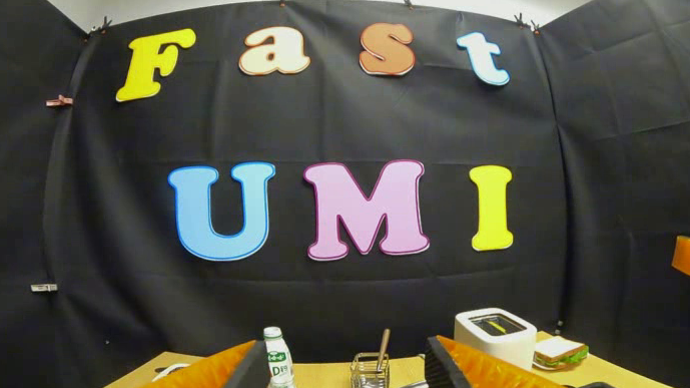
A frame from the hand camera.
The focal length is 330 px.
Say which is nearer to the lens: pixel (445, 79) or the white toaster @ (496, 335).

Going with the white toaster @ (496, 335).

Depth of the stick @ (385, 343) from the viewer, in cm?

Looks like 61.4 centimeters.

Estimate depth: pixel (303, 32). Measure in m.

0.991 meters, roughly.

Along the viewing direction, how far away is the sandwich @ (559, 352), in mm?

Roughly 502 millimeters from the viewpoint.

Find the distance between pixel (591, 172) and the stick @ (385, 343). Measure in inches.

I'd say 35.9 inches.

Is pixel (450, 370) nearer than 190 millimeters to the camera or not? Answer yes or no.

Yes.

